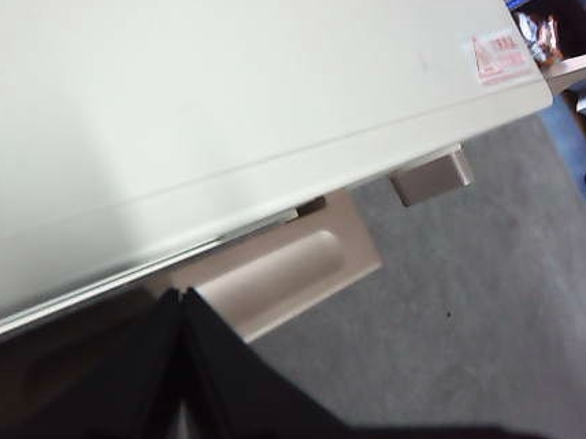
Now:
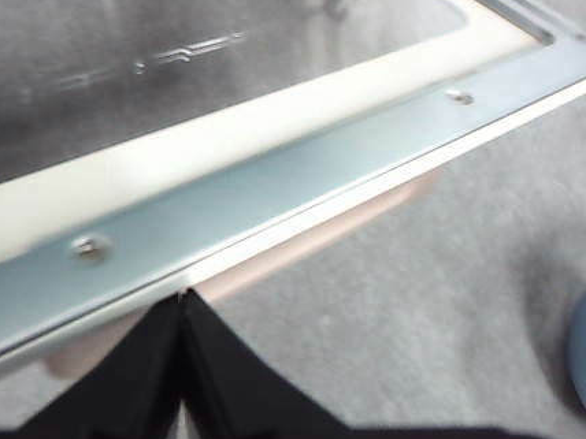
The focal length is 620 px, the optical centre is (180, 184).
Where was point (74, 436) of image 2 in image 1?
on the gripper
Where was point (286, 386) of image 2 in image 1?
on the gripper
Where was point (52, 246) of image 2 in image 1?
out of view
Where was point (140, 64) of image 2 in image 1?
out of view
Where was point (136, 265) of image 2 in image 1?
out of view
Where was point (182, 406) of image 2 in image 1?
on the gripper
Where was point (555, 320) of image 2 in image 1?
out of view
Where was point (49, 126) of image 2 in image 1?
out of view
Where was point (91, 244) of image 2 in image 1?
out of view
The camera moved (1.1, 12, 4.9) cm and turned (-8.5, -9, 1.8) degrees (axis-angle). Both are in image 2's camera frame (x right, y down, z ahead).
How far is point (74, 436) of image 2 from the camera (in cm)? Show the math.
Match in image 1: it moves with the camera, so can't triangulate
Depth: about 5.7 cm
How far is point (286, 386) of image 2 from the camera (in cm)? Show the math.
Match in image 1: it moves with the camera, so can't triangulate
Depth: about 9.0 cm
